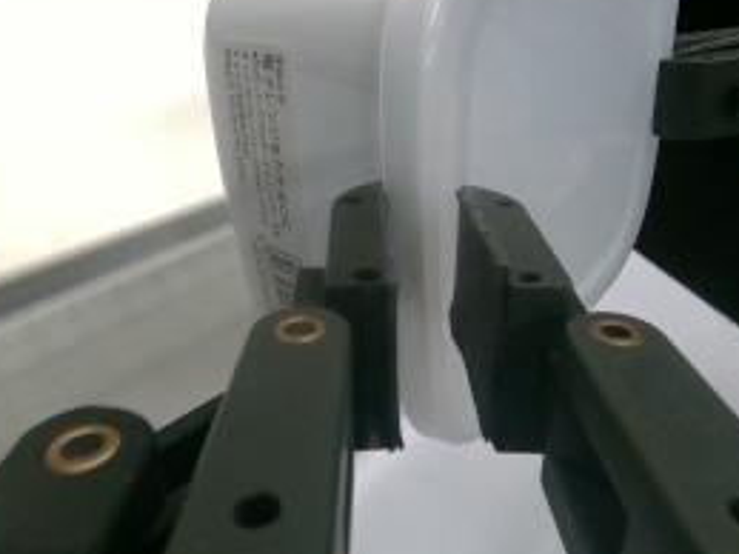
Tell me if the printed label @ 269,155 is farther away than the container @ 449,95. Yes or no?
yes

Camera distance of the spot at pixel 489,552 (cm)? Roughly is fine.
35cm

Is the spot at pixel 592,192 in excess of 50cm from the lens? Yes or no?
no

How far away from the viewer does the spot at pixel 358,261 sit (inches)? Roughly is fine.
3in

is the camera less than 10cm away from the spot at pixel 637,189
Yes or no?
no

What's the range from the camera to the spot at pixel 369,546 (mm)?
337mm

